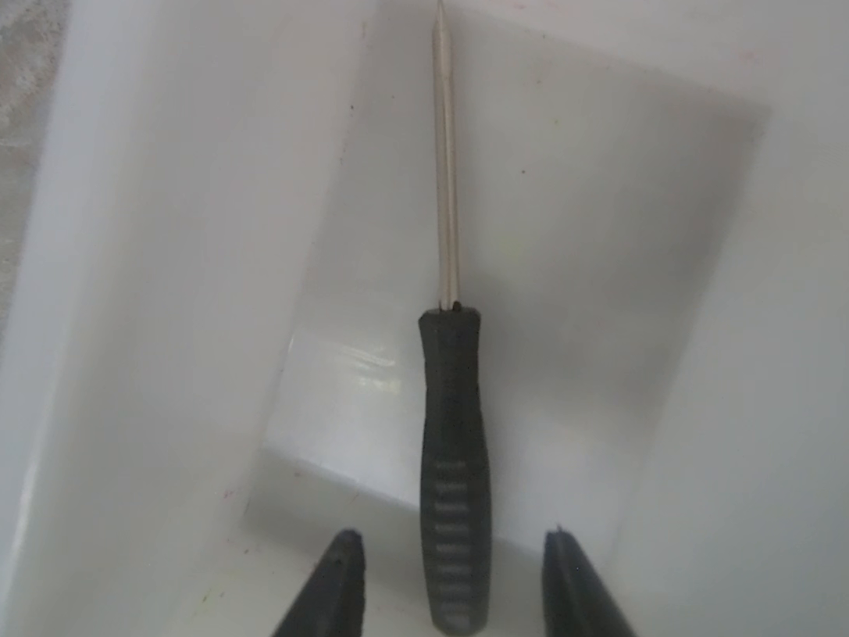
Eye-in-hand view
Where along the depth axis is the screwdriver at (x=452, y=441), counting from the camera, in centimetres? No need to be exact.
Answer:
approximately 13cm
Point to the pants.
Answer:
can't see any pants
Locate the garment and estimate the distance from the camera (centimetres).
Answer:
garment not found
